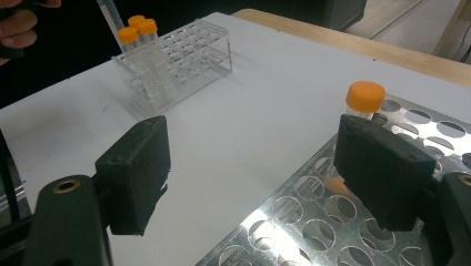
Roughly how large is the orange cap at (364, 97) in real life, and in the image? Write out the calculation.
Physical size ~ 2.0 cm
Edge pixels: (360, 111), (370, 81)
Apparent size = sqrt((370 - 360)**2 + (111 - 81)**2) = 32 px
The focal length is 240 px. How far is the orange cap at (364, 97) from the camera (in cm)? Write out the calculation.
Distance from the camera = focal length * physical size / apparent size = 240 * 2.0 / 32 = 15.0 cm
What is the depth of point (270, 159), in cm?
28.0
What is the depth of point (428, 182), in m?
0.07
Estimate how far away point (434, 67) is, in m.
0.40
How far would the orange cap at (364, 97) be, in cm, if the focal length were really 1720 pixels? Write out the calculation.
Distance from the camera = focal length * physical size / apparent size = 1720 * 2.0 / 32 = 107.5 cm
